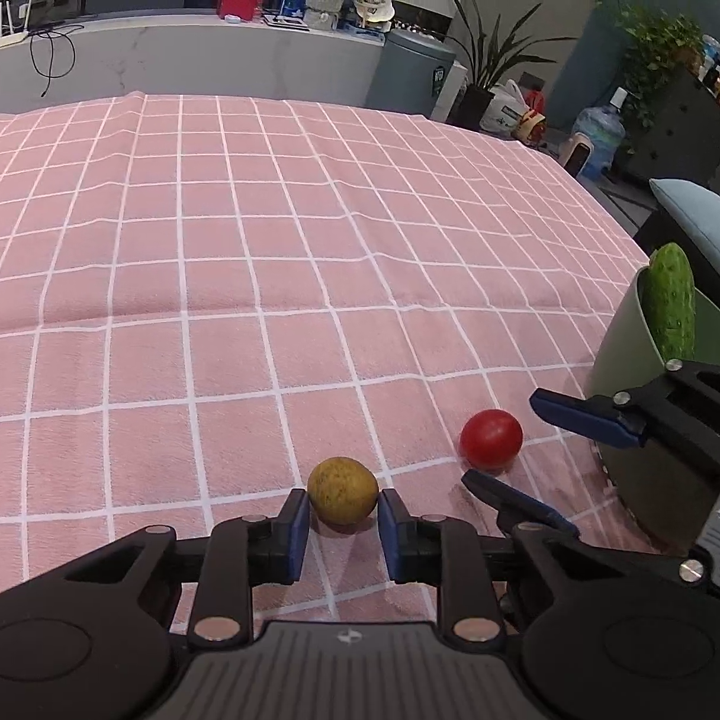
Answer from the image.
- To pick up the small brownish-yellow round fruit, how wide is it across?
- 2.6 cm.
- Find which of the small brownish-yellow round fruit and the pink checked tablecloth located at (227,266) lies farther from the camera.
- The pink checked tablecloth.
- How far away from the viewer does the cucumber sit?
- 20.1 cm.
